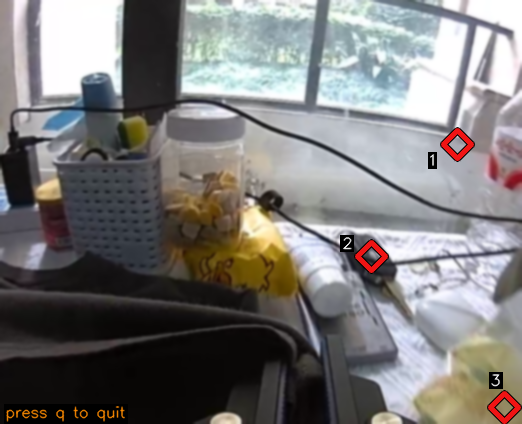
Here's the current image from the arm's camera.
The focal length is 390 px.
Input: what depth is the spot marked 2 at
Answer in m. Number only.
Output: 0.348
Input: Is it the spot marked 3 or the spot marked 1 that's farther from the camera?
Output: spot marked 1
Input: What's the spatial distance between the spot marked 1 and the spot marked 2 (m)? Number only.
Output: 1.702
